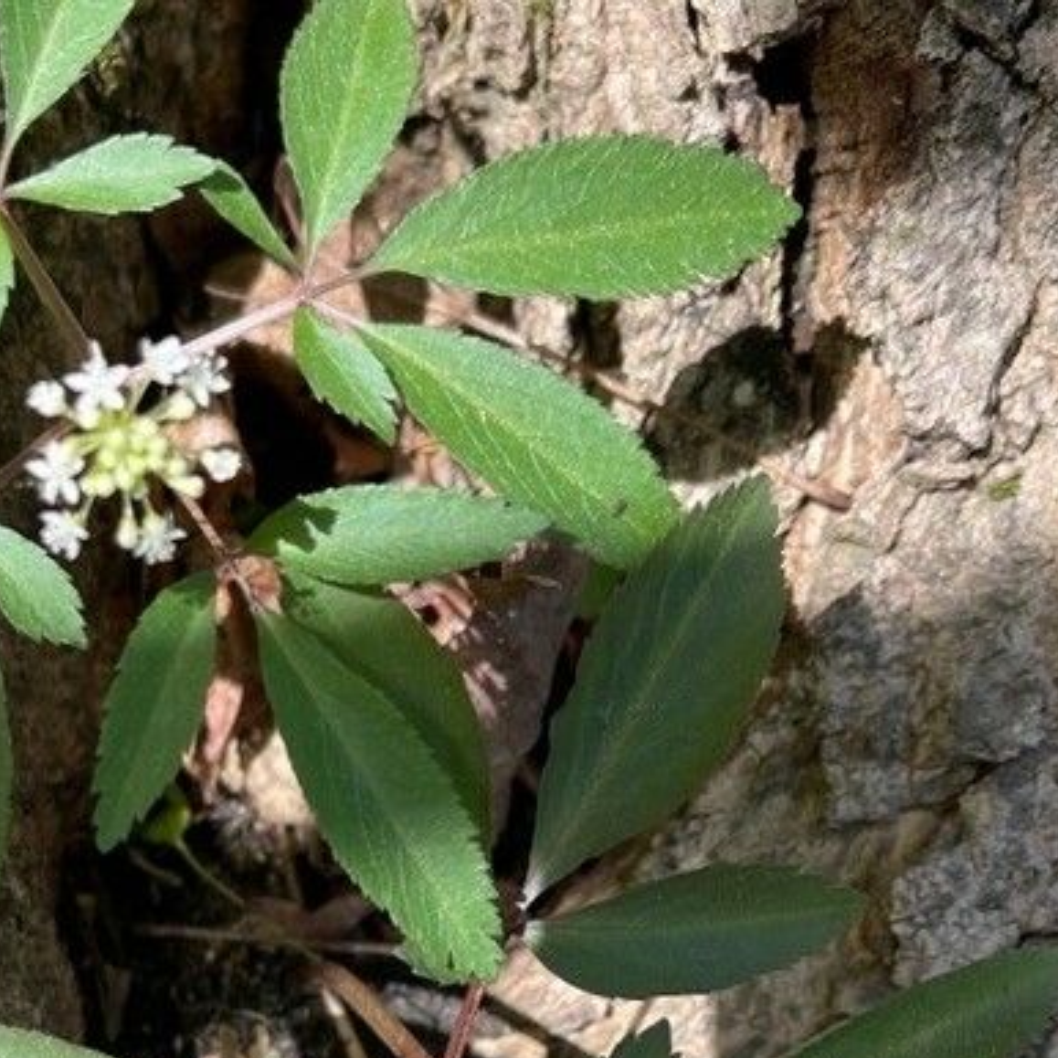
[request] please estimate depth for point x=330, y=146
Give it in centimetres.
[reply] Looking through the camera, point x=330, y=146 is about 25.2 centimeters away.
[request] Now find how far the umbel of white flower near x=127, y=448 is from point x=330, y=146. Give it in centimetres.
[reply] A string stretched from point x=330, y=146 to the umbel of white flower near x=127, y=448 would measure 3.4 centimeters.
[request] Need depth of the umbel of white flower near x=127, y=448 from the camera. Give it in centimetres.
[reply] The depth of the umbel of white flower near x=127, y=448 is 25.0 centimeters.
